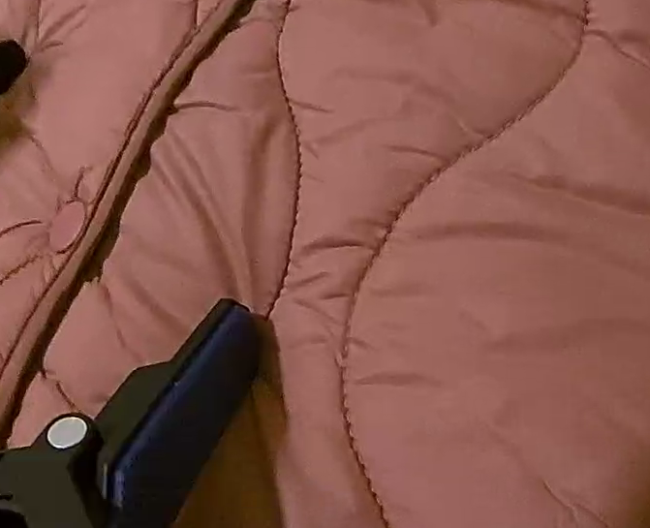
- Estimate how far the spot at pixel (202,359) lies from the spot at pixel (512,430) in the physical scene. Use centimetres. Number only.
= 5
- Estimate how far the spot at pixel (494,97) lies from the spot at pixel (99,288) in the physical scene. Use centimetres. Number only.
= 10
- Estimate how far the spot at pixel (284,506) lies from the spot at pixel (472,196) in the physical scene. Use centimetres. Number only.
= 7
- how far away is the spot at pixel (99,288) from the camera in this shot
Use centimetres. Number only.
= 13
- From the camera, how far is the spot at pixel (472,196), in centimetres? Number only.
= 12
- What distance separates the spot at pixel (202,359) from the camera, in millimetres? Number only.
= 101
